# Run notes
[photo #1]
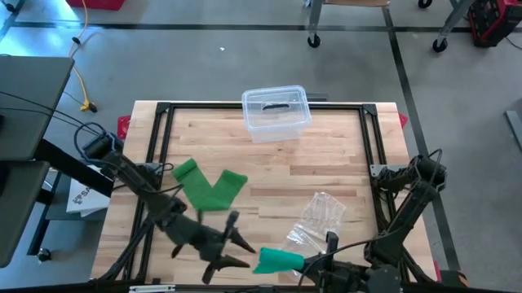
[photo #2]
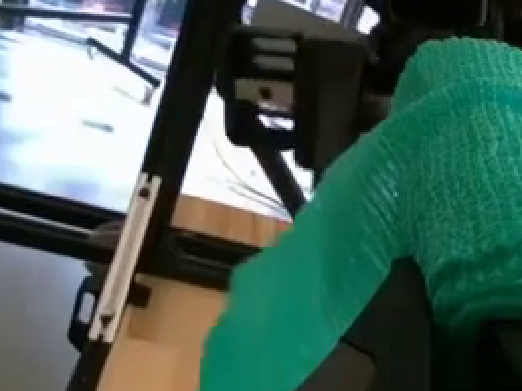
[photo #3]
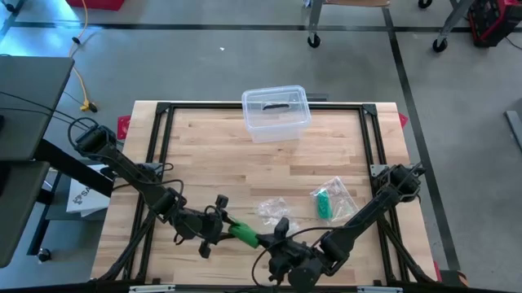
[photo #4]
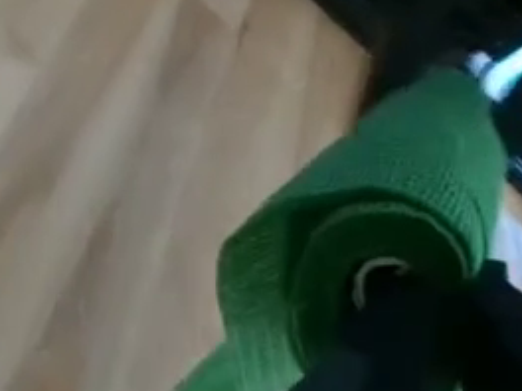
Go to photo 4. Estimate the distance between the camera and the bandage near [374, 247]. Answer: 97 mm
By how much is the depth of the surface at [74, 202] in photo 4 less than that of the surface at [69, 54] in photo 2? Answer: 3073 mm
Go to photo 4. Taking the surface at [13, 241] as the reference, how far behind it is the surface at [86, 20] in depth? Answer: 69 mm
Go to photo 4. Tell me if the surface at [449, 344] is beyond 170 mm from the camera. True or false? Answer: False
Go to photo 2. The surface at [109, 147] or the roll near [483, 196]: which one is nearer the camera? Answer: The roll near [483, 196]
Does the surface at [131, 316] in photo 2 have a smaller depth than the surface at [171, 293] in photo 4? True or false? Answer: False
